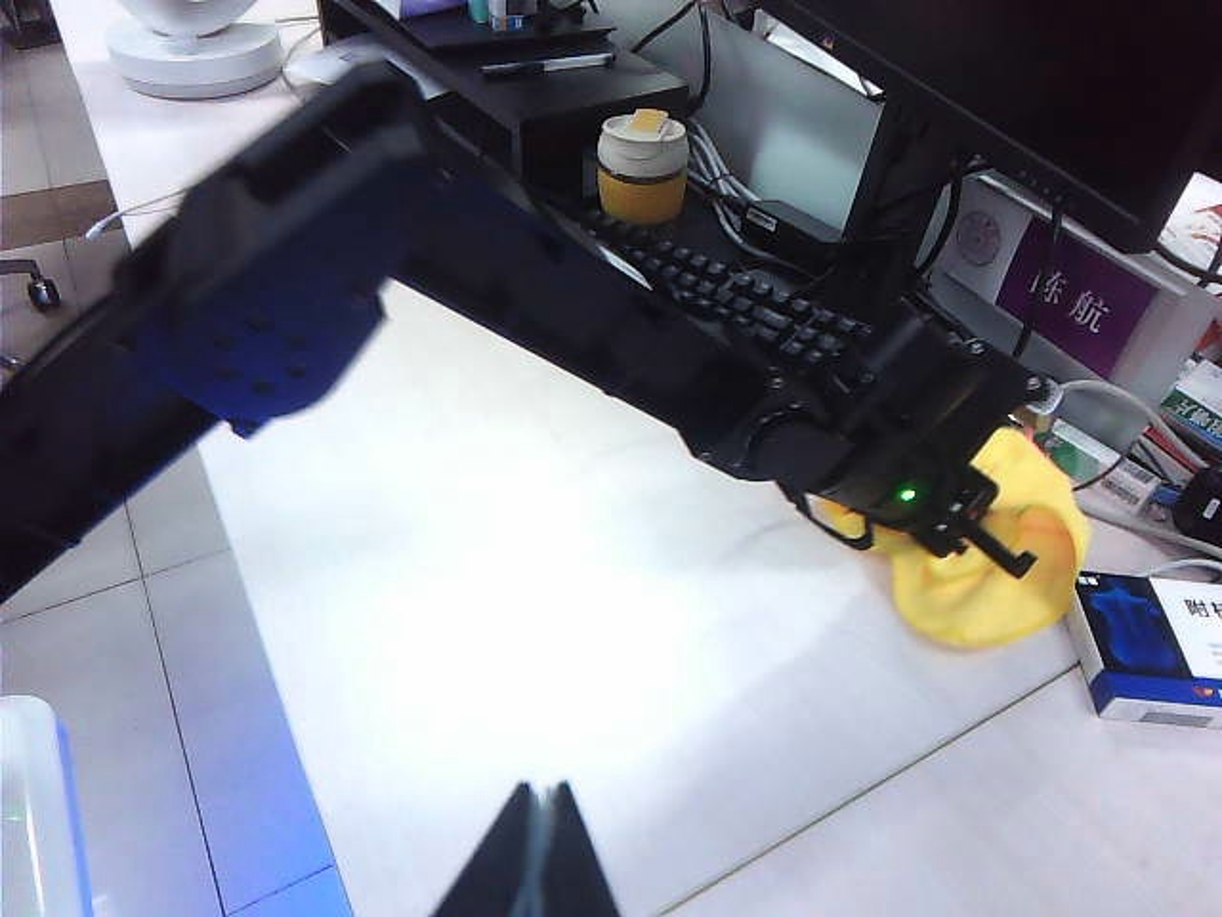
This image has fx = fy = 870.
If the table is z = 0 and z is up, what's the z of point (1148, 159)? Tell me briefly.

Its height is 29.2 cm.

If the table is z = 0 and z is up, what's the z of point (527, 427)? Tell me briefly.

It's 0.0 cm up.

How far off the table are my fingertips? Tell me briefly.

The drop is 35.9 cm.

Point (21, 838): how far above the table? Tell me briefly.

It's 2.6 cm up.

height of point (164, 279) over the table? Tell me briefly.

Its height is 28.4 cm.

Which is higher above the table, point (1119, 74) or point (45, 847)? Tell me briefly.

It's point (1119, 74).

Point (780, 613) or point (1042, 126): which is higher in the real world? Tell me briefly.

Point (1042, 126) is higher.

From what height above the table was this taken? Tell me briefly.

The camera is at 45.2 cm.

